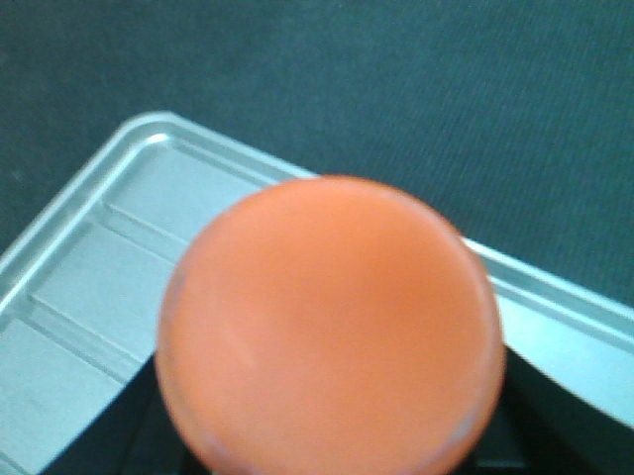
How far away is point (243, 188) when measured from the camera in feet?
0.65

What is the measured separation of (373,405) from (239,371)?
19 millimetres

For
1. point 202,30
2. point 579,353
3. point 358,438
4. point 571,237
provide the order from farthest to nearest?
point 202,30 > point 571,237 > point 579,353 > point 358,438

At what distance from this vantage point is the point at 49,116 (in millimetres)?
219

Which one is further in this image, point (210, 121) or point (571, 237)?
point (210, 121)

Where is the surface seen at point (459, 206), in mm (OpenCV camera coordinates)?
(57, -6, 195)

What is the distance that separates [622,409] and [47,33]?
291 millimetres

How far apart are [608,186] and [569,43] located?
0.08 meters

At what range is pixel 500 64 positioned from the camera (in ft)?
0.75

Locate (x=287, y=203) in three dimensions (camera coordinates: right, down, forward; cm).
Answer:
(-0.5, -0.3, 8.4)

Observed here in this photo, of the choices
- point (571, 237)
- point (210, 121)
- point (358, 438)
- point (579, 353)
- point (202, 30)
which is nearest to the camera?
point (358, 438)

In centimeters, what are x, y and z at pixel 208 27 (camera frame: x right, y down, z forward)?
(-5.3, -9.6, 24.4)

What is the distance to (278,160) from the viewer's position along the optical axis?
198 mm

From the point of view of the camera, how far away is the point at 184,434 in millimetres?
68

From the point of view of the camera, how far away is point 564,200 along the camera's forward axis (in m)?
0.19

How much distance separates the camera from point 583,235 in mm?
187

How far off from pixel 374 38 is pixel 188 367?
0.21 meters

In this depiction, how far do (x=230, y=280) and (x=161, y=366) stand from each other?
1.6 centimetres

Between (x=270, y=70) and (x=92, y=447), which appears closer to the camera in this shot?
(x=92, y=447)

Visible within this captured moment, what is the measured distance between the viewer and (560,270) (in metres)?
0.18

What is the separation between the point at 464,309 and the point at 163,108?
186 mm

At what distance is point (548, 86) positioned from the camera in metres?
0.22

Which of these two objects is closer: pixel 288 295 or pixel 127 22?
pixel 288 295
